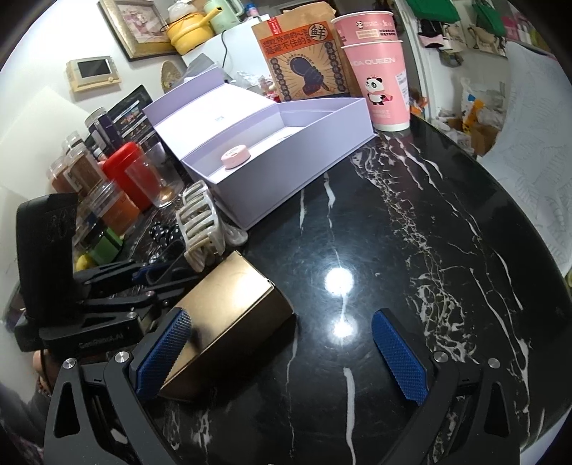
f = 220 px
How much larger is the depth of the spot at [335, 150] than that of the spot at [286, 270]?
By about 0.069 m.
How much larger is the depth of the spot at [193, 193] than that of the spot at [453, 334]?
By about 0.122 m.
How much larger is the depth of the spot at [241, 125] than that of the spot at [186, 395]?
By about 0.257 m.
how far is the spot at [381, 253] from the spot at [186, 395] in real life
They're about 0.167 m apart.
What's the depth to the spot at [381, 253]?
Approximately 0.144 m.
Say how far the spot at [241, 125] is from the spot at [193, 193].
approx 0.234 m
